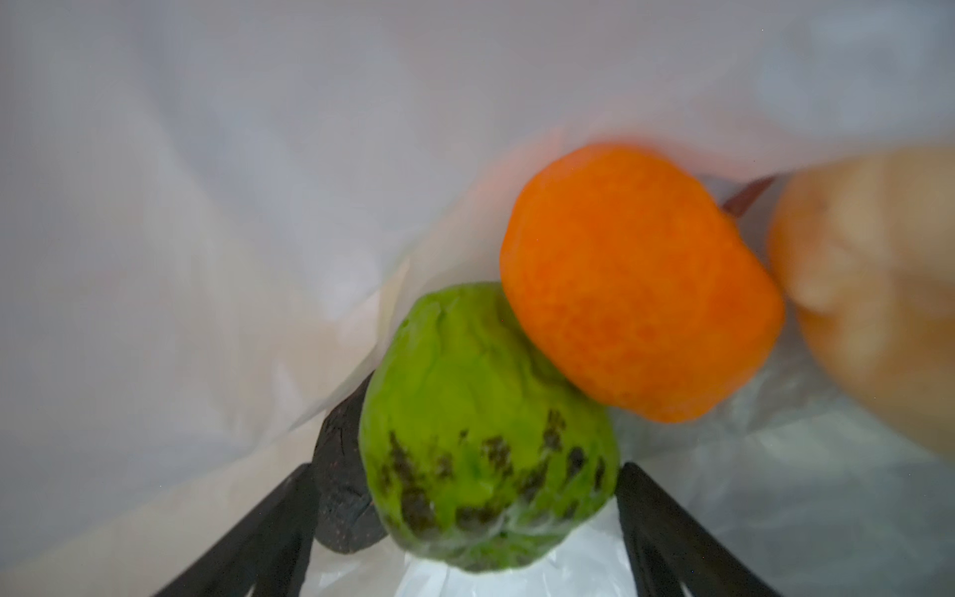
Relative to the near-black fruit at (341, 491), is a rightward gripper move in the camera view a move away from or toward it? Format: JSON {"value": "away from"}
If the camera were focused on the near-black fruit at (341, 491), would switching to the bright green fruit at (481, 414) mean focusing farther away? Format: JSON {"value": "no"}
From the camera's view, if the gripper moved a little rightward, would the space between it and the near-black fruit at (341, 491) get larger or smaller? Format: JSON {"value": "larger"}
